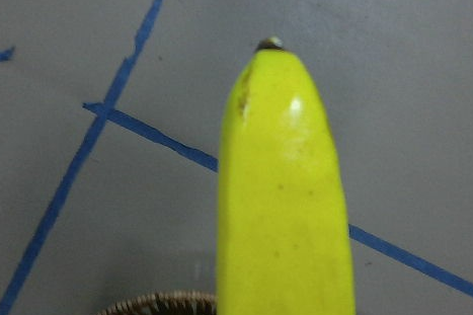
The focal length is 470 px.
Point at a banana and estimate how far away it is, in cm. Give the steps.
Pixel: (286, 284)
Opposite edges: (218, 224), (346, 224)
Size in the image = 346 - 218 = 128 px
Actual size ≈ 3.0 cm
Depth = focal length × actual size / size in the image = 470 × 3.0 / 128 = 11.0 cm
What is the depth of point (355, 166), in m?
0.380
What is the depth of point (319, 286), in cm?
10.2
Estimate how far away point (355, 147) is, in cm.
38.1
